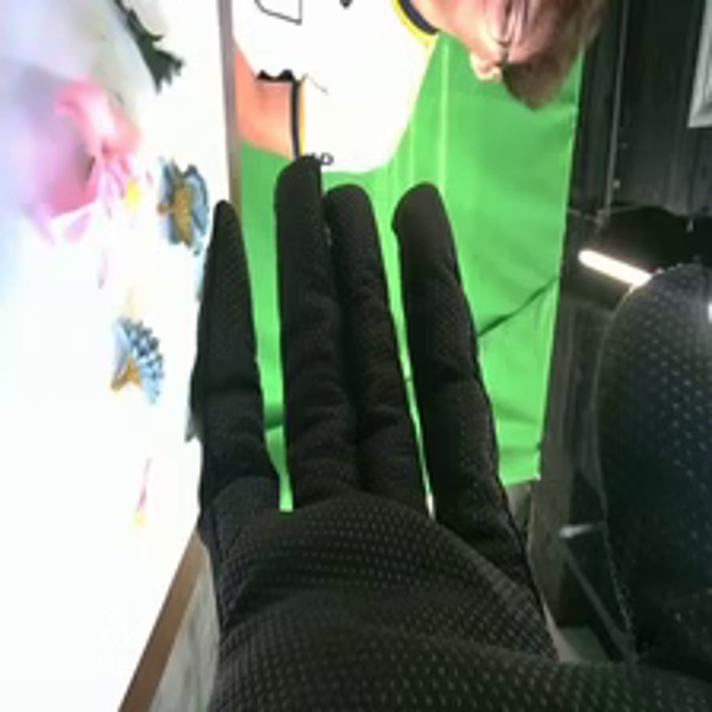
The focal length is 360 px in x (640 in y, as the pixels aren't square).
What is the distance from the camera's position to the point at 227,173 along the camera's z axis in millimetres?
435

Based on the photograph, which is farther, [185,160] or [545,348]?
[545,348]

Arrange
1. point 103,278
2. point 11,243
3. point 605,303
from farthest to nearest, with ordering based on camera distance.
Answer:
point 605,303, point 103,278, point 11,243

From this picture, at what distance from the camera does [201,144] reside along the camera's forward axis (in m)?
0.361

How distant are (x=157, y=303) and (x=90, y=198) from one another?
3.08 inches

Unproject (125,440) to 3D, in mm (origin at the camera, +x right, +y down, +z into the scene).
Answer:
(-157, 33, 240)

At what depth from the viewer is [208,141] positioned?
377mm

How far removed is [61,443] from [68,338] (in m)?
0.031

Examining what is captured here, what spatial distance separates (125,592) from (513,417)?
1.593 meters

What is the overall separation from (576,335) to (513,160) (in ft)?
5.124

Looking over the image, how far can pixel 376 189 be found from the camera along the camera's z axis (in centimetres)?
149.5

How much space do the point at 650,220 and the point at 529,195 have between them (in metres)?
1.826

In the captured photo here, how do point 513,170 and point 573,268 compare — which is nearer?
point 513,170

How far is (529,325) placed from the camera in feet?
5.090

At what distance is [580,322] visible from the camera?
2.625 meters

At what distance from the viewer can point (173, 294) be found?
11.97 inches

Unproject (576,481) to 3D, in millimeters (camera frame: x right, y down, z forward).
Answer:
(1660, 550, 2723)

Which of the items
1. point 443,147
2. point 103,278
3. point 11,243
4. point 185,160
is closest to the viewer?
point 11,243

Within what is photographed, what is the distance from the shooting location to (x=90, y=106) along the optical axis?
203 millimetres

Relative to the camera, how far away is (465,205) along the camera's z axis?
1.501 metres

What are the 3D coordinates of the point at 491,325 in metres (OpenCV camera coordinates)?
(0.568, -0.068, 1.549)

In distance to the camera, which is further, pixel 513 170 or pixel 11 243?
pixel 513 170

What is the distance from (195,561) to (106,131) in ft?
0.764
